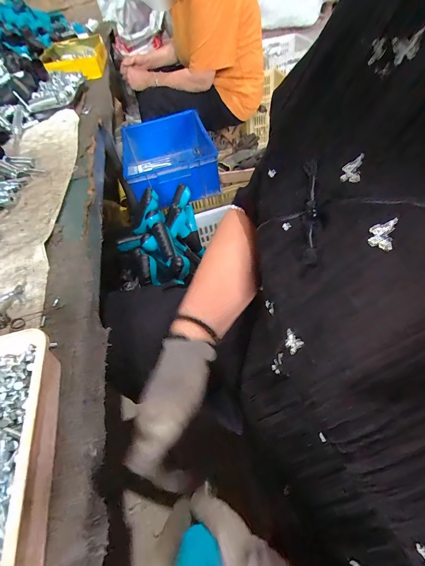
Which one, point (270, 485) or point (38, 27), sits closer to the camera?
point (270, 485)

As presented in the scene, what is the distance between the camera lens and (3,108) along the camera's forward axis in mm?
686

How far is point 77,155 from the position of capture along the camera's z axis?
55.3cm

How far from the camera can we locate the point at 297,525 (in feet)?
0.808

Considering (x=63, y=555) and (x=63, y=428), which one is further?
(x=63, y=428)

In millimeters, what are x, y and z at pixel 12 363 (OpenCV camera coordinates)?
(-178, 72, 255)

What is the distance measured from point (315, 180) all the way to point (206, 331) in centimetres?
18.4

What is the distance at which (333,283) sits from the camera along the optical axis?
0.197m

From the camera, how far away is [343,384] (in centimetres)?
18.4

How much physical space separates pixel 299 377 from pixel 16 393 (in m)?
0.230

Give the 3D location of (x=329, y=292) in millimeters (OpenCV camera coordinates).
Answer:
(81, 7, 199)

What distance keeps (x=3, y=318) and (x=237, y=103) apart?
48.16 inches

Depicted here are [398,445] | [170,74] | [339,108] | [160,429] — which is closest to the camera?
[398,445]

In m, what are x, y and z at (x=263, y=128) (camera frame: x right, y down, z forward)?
(0.291, -0.879, 1.630)

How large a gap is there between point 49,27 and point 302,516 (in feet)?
6.112

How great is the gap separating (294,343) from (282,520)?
0.180m

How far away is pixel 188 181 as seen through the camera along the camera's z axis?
910 millimetres

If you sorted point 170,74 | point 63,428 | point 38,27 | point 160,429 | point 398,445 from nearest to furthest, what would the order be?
point 398,445, point 63,428, point 160,429, point 170,74, point 38,27

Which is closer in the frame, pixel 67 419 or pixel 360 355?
pixel 360 355

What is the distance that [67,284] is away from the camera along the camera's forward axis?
1.127 feet

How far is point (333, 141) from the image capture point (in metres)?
0.209

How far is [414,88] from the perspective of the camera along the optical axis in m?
0.171

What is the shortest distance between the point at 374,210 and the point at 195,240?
27.67 inches
